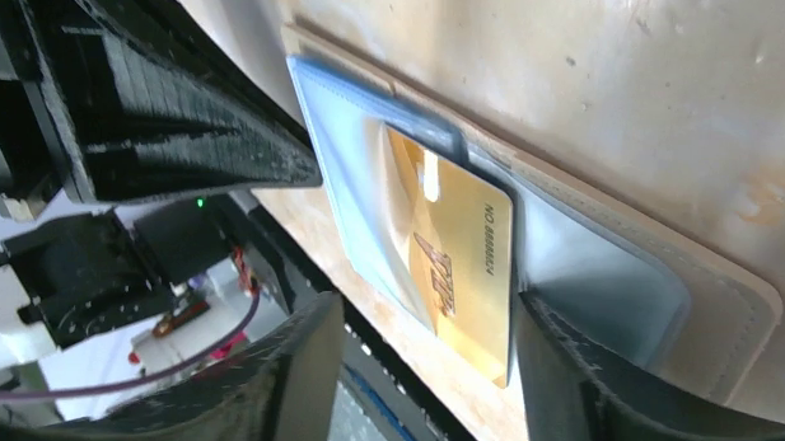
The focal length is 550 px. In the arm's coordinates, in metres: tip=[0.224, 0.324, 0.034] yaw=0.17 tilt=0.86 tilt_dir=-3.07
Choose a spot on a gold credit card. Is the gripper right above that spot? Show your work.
Gold credit card: pixel (461, 215)
Spot straight below the gripper: (475, 269)
Gap right in the picture ≈ -0.006 m
Gap up in the picture ≈ 0.017 m
Picture right, in the arm's axes = (cos(yaw), sin(yaw)) = (cos(0.17), sin(0.17)) = (0.986, 0.169)
Picture up, in the arm's axes = (-sin(yaw), cos(yaw)) = (-0.169, 0.986)
Move = gap right · picture right + gap up · picture up = -0.006 · (0.986, 0.169) + 0.017 · (-0.169, 0.986) = (-0.009, 0.016) m
Target = tip + move = (0.224, 0.324) + (-0.009, 0.016) = (0.215, 0.340) m
Length of the move = √((-0.009)² + 0.016²) = 0.018 m
Lined up (within 0.02 m)? 0.018 < 0.02, so yes
